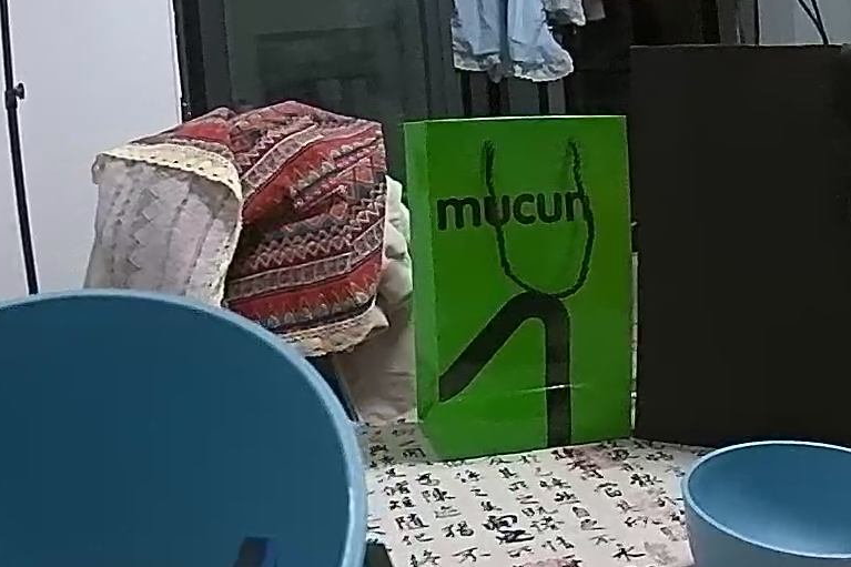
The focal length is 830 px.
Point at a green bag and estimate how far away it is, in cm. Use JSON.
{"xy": [515, 203], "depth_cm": 63.8}
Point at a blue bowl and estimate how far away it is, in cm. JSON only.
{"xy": [822, 564], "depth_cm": 33.2}
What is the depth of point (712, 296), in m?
0.623
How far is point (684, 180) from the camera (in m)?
0.614
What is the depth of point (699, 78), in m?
0.584
